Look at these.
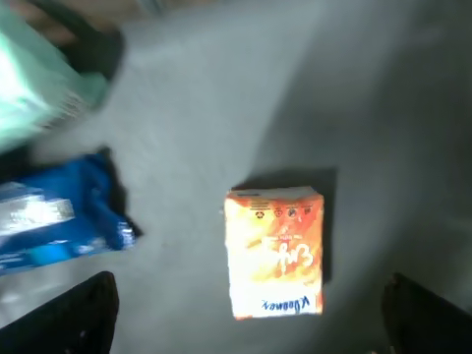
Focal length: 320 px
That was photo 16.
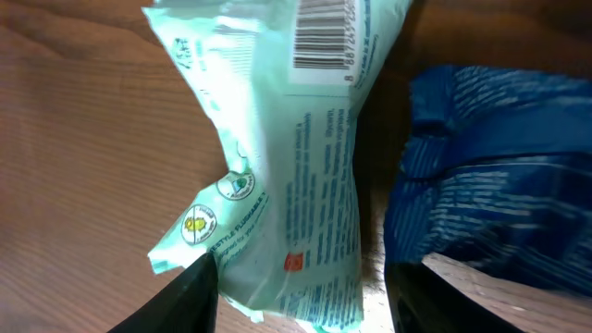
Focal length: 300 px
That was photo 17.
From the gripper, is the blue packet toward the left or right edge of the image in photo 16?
left
